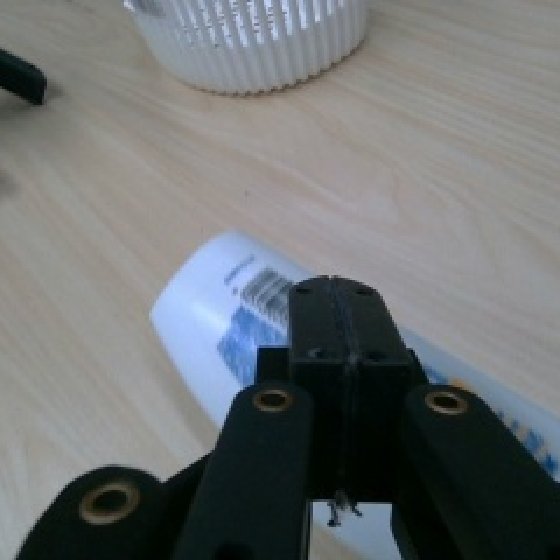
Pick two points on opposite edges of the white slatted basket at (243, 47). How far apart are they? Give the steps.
Real size ~ 11.5 cm
Opposite edges: (150, 46), (353, 46)
Apparent size = 353 - 150 = 203 px
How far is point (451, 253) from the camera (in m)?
0.199
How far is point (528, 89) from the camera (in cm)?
24.2
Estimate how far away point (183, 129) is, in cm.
28.3
